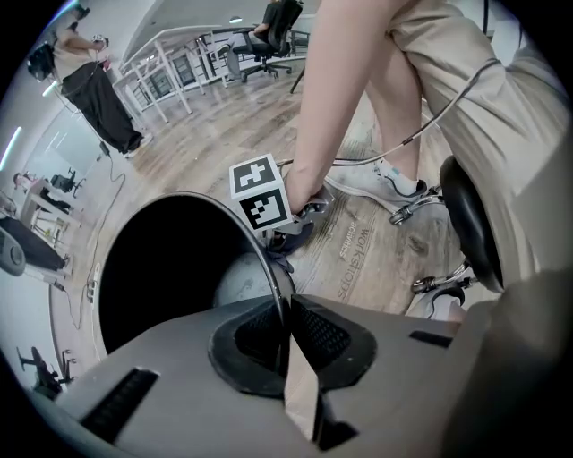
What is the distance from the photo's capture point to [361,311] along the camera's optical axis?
2.72 inches

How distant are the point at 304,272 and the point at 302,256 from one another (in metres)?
0.040

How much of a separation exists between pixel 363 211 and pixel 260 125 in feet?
2.035

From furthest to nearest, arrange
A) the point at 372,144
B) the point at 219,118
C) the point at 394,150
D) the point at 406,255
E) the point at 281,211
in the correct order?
the point at 219,118 → the point at 372,144 → the point at 406,255 → the point at 394,150 → the point at 281,211

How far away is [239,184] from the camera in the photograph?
0.160 metres

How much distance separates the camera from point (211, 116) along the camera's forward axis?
0.711 m

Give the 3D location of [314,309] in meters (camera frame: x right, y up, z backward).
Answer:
(0.017, -0.053, -0.078)

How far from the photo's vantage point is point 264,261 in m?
0.090

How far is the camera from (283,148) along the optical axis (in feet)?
1.590

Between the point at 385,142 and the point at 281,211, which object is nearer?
the point at 281,211

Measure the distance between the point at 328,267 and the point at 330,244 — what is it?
0.188 ft

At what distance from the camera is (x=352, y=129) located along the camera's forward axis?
0.529m

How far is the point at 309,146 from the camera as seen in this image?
0.174 m

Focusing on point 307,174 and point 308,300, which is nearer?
point 308,300

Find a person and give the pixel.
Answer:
(90, 80)

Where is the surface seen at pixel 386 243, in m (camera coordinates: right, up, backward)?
(0.266, -0.044, -0.320)

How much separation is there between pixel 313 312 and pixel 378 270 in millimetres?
309

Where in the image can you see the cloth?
[285,243]

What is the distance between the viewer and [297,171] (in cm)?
19.4
